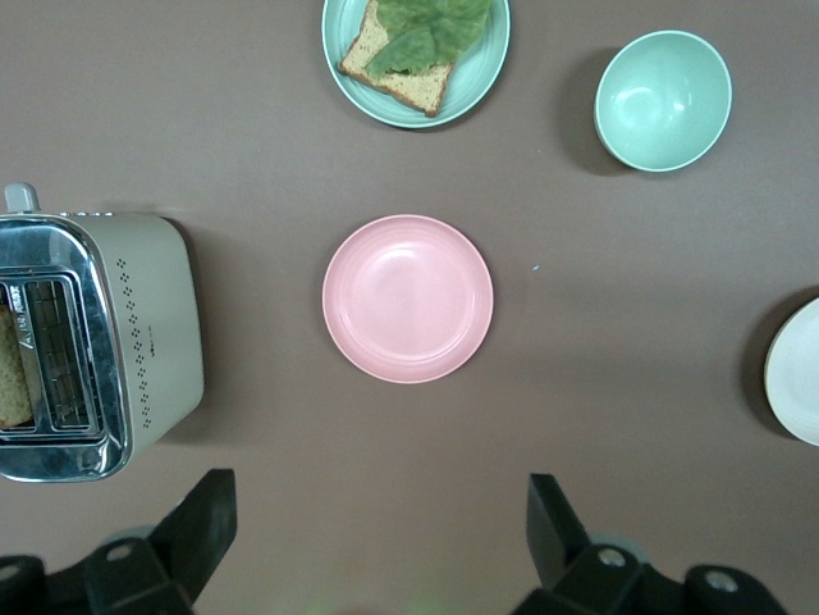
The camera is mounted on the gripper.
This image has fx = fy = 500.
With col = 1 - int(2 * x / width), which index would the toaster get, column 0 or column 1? Column 1
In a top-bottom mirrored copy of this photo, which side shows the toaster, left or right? Left
